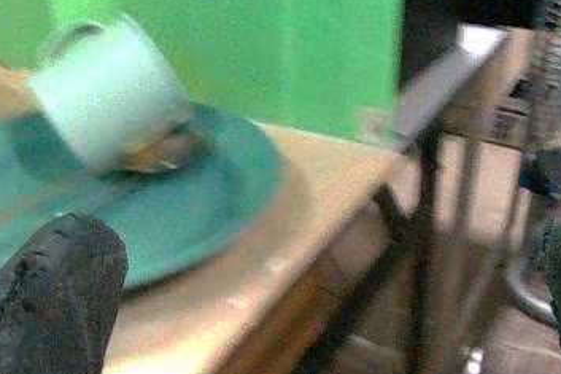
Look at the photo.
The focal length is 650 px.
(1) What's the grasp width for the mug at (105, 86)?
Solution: 7.5 centimetres
